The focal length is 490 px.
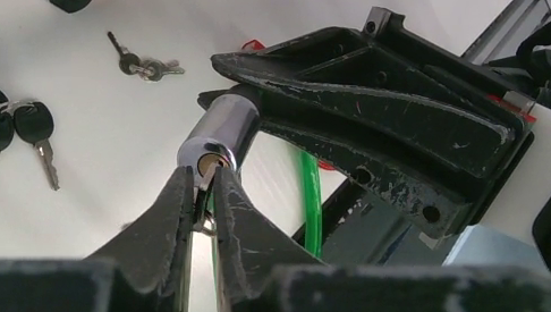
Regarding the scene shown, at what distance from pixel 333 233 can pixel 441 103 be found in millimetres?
238

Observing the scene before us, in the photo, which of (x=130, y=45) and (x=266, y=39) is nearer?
(x=130, y=45)

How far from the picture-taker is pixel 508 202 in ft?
0.72

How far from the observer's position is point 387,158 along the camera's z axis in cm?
22.0

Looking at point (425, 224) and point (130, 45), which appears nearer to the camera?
point (425, 224)

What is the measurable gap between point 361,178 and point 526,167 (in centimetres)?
6.5

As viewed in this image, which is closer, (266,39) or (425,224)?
(425,224)

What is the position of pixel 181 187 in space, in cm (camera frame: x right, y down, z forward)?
(-2.3, 0.8, 12.0)

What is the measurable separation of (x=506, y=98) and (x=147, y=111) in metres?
0.21

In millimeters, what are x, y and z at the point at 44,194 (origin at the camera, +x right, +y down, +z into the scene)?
(-136, 23, 275)

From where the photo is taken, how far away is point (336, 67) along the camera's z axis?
8.99 inches

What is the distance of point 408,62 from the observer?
9.11 inches

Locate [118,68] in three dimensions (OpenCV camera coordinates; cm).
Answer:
(-10.4, -5.8, 31.0)

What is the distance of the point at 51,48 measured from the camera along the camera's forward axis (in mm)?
282

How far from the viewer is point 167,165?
32.9 centimetres

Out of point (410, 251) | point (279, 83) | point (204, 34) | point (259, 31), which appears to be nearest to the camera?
point (279, 83)

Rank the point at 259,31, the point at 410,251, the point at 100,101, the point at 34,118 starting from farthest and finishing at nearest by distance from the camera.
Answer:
the point at 410,251, the point at 259,31, the point at 100,101, the point at 34,118

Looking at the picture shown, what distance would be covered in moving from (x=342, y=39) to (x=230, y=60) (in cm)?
6.6

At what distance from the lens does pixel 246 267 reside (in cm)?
7.7

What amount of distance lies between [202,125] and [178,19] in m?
0.20

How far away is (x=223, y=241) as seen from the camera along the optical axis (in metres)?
0.09

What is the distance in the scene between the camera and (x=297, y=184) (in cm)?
40.5

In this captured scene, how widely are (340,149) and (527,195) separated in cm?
7.7
